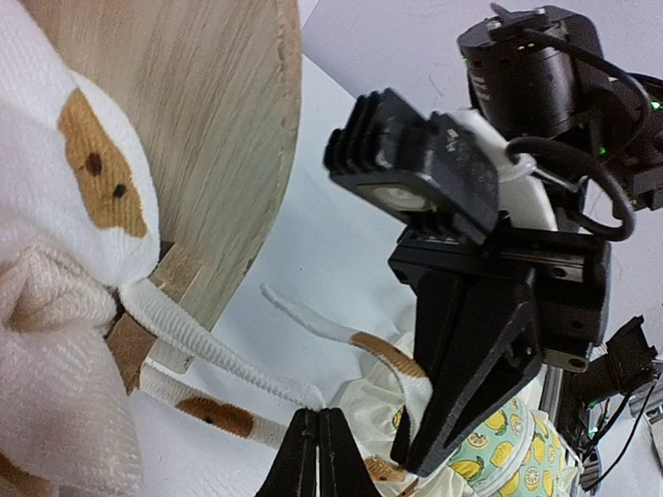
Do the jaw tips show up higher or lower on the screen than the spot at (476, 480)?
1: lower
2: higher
2

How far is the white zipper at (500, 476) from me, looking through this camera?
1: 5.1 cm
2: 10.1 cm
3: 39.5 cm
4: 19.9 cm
4

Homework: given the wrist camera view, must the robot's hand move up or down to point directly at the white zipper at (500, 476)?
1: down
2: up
1

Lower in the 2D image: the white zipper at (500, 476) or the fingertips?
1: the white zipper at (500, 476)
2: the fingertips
1

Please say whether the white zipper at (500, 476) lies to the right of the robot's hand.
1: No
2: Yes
2

